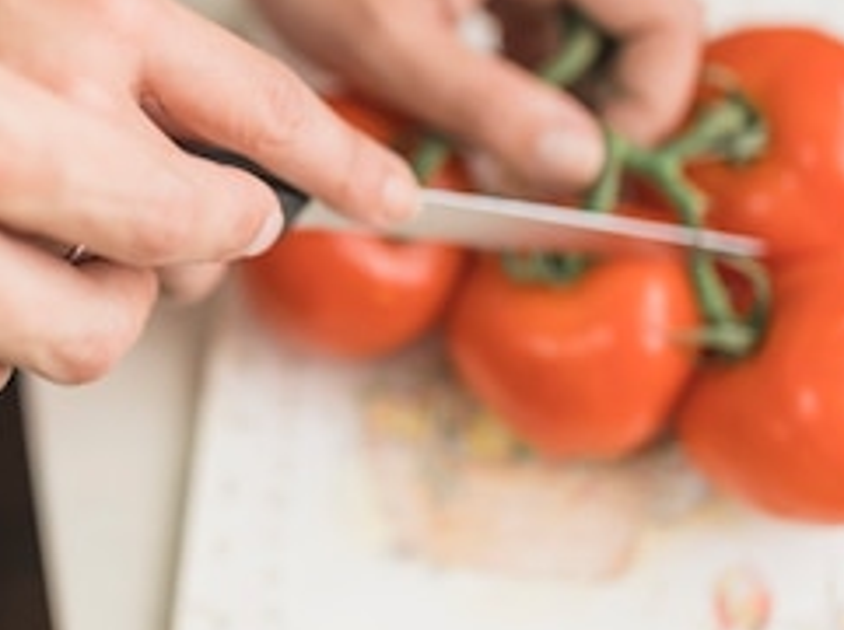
the red tomato near (579, 351)_width (mm): 73
the red tomato near (579, 351) z distance from camera (mm): 953
